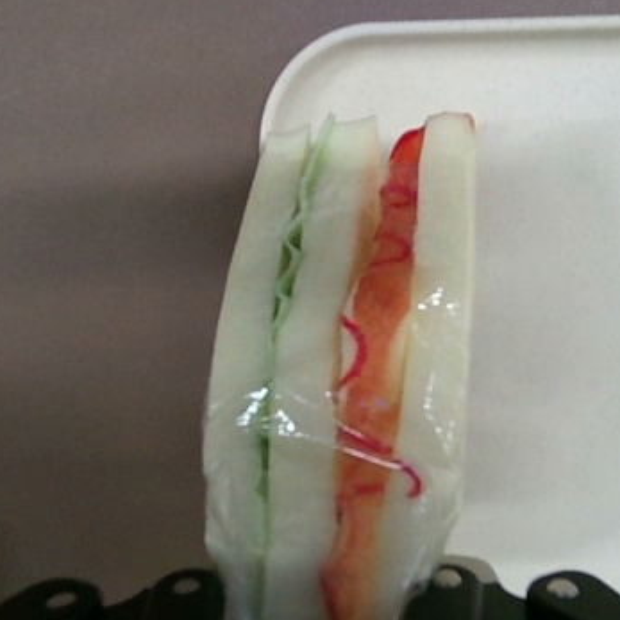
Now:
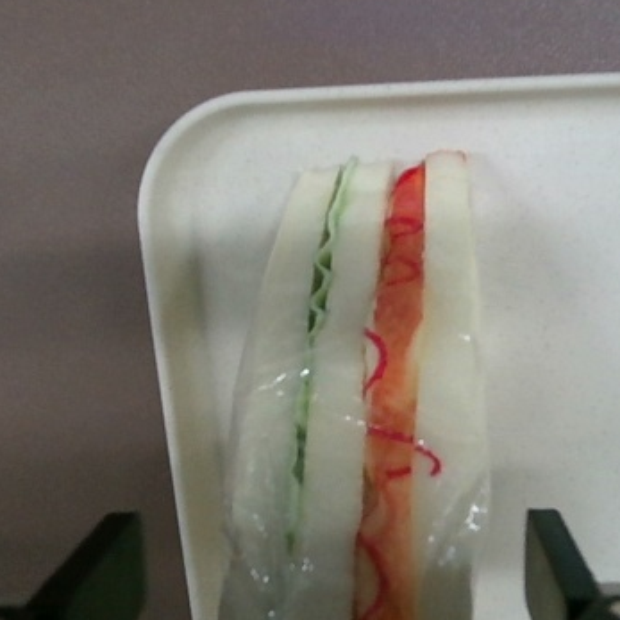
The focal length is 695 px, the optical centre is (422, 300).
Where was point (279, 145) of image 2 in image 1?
[393, 77]
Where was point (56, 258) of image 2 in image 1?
[169, 183]
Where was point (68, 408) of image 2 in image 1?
[177, 328]
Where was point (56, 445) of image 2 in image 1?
[164, 363]
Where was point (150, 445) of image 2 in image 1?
hidden
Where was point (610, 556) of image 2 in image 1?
out of view
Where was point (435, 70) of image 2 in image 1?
[547, 6]
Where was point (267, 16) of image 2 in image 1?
out of view
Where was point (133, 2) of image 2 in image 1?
out of view
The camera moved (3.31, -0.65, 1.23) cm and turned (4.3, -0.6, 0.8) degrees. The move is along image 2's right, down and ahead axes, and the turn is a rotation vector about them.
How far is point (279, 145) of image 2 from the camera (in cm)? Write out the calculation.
In image 1: (393, 77)
Lens distortion: small
Without the rotation = (393, 77) rotated by (-4.3, 0.6, -0.8) degrees = (398, 134)
Parallax in x = 398 - 279 = 119 px
Pixels from centre = 398 - 422 = -24 px
Depth = (focal length · move right - pixels from centre · move ahead) / parallax = (695 · 3.31 - (-24) · 1.23) / 119 = (2300.45 - (-29.52)) / 119 = 2329.97 / 119 = 19.6 cm
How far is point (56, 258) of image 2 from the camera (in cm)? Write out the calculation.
In image 1: (169, 183)
Lens distortion: small
Without the rotation = (169, 183) rotated by (-4.3, 0.6, -0.8) degrees = (178, 240)
Parallax in x = 178 - 56 = 122 px
Pixels from centre = 178 - 422 = -244 px
Depth = (focal length · move right - pixels from centre · move ahead) / parallax = (695 · 3.31 - (-244) · 1.23) / 122 = (2300.45 - (-300.12)) / 122 = 2600.57 / 122 = 21.3 cm
